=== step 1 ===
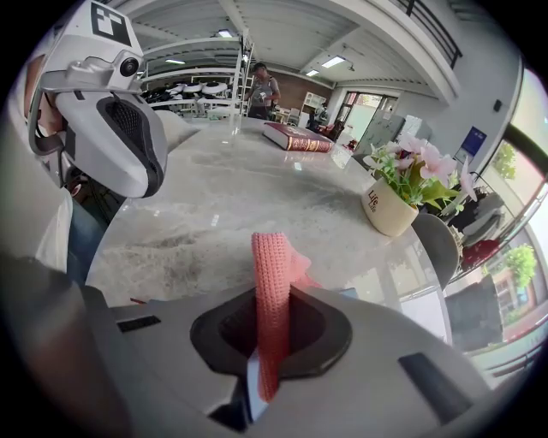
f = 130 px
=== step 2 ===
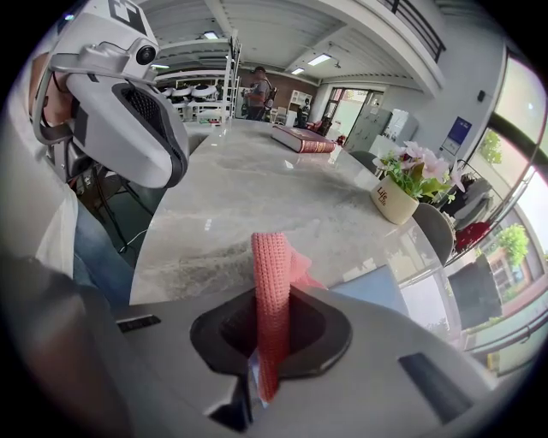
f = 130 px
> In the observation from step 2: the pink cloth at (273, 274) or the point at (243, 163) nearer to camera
the pink cloth at (273, 274)
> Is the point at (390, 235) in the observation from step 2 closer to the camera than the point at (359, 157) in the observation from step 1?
yes
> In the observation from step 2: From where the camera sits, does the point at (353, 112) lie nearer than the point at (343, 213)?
no
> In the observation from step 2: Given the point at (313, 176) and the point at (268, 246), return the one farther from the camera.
the point at (313, 176)
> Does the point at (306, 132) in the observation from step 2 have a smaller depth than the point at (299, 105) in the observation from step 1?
yes
